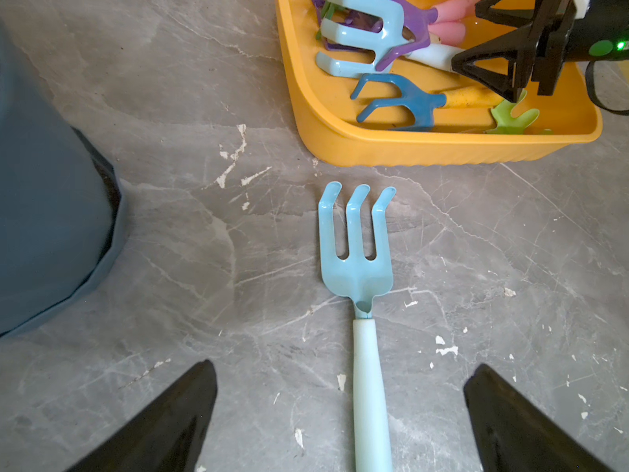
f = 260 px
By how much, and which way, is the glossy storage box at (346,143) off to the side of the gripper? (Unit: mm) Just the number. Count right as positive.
8
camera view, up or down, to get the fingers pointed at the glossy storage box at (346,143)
up
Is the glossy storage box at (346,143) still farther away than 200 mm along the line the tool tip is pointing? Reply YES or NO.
NO.
